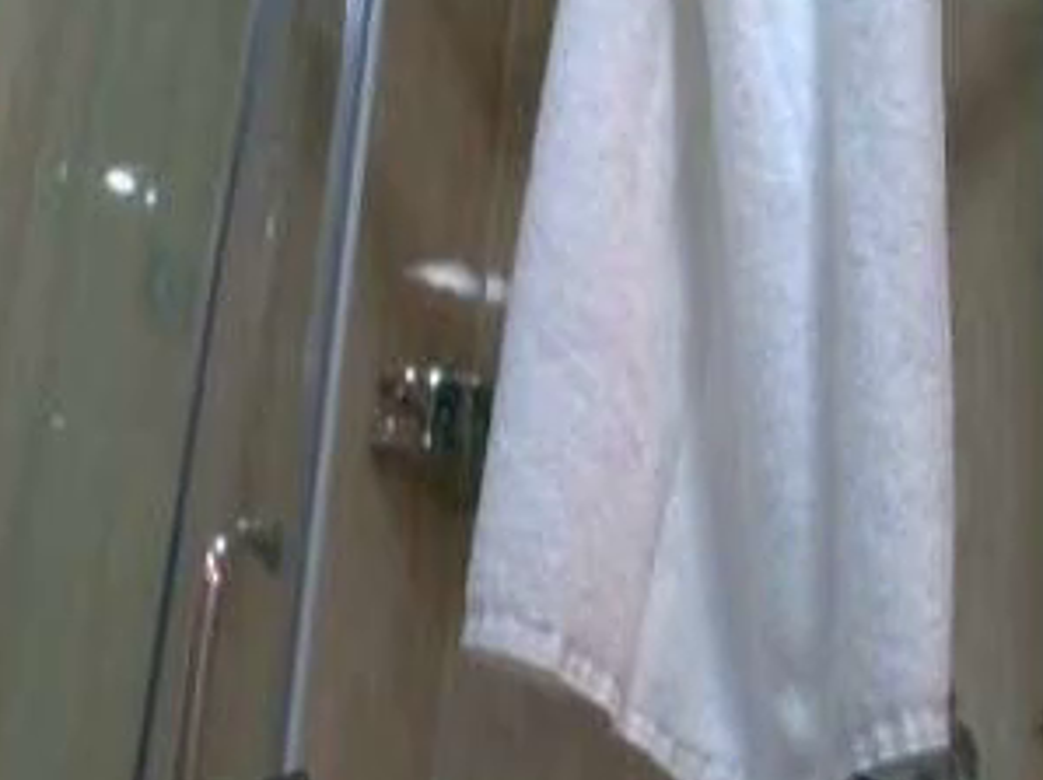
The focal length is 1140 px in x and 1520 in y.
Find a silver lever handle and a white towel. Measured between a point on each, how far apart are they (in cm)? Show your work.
Silver lever handle: at (253, 536), depth ~ 65.4 cm
White towel: at (712, 519), depth ~ 58.1 cm
Gap across the image ~ 25.2 cm
Depth gap = 65.4 - 58.1 = 7.3 cm
Total distance = sqrt(gap across the image**2 + depth gap**2) = sqrt(25.2**2 + 7.3**2) = 26.2 cm
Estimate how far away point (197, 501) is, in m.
0.663
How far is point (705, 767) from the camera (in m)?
0.554
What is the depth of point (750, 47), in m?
0.582
